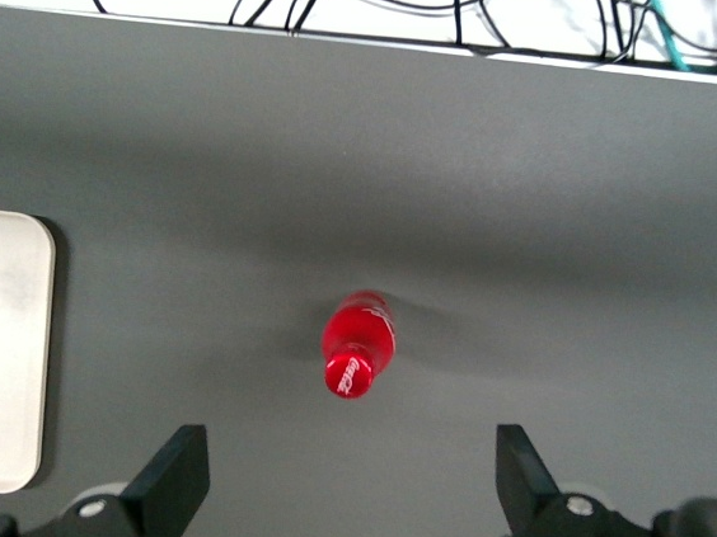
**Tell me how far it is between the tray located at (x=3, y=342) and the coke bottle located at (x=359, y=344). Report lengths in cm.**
Roughly 38.1 cm

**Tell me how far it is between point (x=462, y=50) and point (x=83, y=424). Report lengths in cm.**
Roughly 49.6 cm

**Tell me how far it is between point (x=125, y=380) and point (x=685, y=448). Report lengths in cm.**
Roughly 52.8 cm

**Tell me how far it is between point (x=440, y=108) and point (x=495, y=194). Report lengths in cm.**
Roughly 9.1 cm

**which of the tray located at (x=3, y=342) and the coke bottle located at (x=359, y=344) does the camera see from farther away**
The tray

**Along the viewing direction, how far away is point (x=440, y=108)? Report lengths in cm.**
Roughly 43.3 cm

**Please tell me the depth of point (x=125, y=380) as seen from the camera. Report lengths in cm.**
Roughly 46.8 cm

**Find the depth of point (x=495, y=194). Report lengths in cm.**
Roughly 43.5 cm

